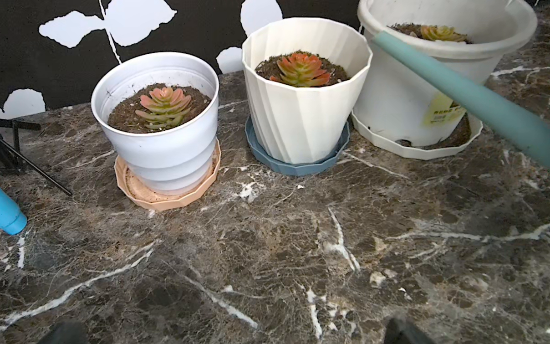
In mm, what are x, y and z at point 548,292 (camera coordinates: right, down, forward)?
(242, 101, 317)

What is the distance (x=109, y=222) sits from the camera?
338 mm

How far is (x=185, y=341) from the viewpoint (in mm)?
270

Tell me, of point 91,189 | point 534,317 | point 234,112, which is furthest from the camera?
point 234,112

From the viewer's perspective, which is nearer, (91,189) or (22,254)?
(22,254)

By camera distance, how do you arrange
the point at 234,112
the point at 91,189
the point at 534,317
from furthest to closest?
1. the point at 234,112
2. the point at 91,189
3. the point at 534,317

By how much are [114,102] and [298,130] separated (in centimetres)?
20.8

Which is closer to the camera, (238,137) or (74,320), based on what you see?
(74,320)

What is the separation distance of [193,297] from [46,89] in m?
0.42

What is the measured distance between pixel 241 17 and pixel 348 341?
1.484ft

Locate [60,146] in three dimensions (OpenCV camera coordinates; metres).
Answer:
(-0.315, -0.034, 0.410)

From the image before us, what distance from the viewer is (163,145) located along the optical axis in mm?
273

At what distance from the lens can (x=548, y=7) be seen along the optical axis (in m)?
0.67

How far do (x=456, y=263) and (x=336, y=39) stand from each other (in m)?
0.26

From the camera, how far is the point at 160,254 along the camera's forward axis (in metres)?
0.32

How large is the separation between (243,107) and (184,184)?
0.18 m

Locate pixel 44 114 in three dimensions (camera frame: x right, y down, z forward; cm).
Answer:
(-37.6, -8.8, 45.1)

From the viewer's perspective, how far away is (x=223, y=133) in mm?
433

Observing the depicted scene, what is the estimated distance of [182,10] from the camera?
45.7cm

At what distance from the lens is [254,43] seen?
0.36 metres

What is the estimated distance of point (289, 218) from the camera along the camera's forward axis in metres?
0.35

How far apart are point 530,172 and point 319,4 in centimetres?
37.4

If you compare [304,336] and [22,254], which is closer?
[304,336]
